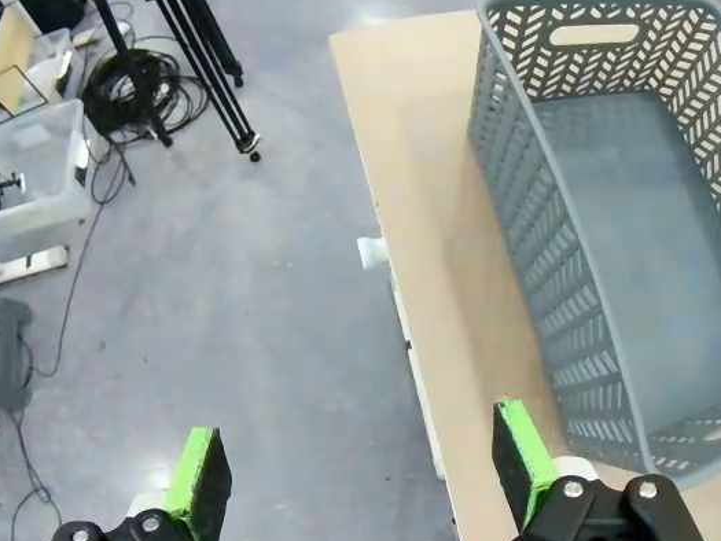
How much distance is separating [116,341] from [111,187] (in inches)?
19.36

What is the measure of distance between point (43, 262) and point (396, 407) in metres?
1.122

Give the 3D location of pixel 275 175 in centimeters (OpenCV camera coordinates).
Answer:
(-24.1, -27.0, 137.7)

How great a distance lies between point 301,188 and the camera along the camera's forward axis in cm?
135.7

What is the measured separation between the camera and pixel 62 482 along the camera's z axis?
43.79 inches

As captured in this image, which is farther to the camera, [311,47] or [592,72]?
[311,47]

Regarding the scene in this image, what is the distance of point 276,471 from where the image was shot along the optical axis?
44.17 inches

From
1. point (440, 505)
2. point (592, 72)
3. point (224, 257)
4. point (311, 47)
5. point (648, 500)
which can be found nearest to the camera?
point (648, 500)

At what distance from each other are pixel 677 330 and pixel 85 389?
4.466 ft

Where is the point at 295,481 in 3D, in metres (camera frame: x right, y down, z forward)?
(-0.156, 0.505, 1.113)

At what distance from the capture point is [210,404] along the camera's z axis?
1180 millimetres

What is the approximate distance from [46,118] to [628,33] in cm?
164.1

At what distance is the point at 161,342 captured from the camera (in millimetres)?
1237

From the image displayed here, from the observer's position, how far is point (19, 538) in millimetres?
1049

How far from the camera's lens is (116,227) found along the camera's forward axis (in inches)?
53.49

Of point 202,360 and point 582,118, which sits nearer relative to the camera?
point 582,118

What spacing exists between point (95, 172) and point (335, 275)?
2.859ft

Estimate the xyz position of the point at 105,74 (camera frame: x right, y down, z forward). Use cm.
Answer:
(-90.9, -69.6, 151.1)

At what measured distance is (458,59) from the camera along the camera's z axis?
1.351ft

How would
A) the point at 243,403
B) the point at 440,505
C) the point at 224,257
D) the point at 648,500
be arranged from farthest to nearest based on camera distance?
the point at 224,257, the point at 243,403, the point at 440,505, the point at 648,500

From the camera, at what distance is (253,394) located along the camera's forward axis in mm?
1183

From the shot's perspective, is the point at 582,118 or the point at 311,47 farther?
the point at 311,47

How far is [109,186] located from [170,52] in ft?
1.836
